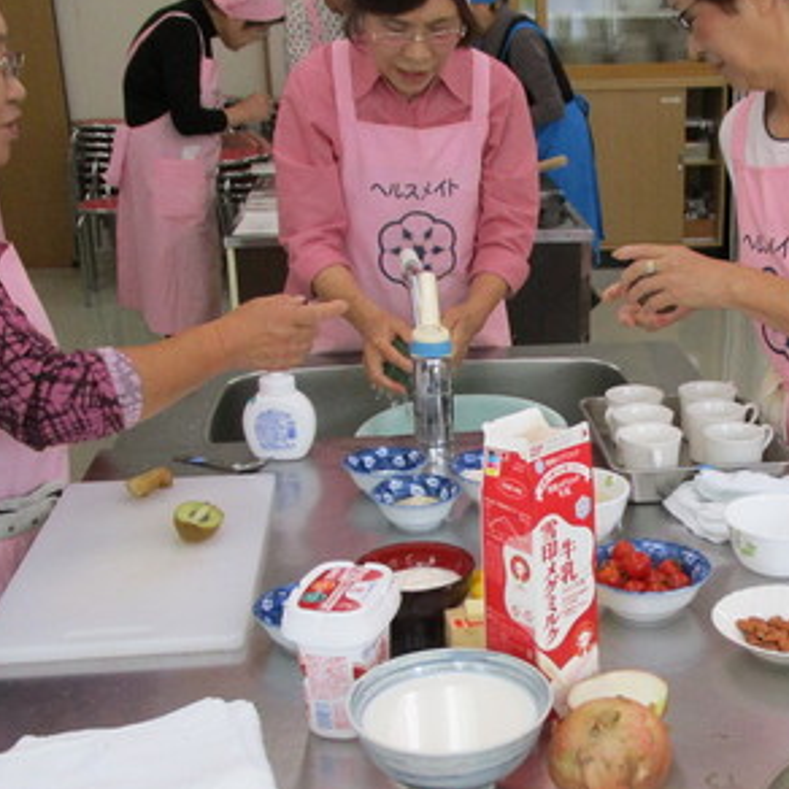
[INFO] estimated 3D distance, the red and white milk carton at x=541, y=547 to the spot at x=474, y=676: 0.11 metres
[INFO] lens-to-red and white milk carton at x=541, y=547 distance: 1.30 metres
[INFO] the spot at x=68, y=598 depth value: 1.51 metres
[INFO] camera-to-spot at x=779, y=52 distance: 1.71 metres
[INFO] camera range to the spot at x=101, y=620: 1.47 metres
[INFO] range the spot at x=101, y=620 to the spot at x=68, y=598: 0.06 metres
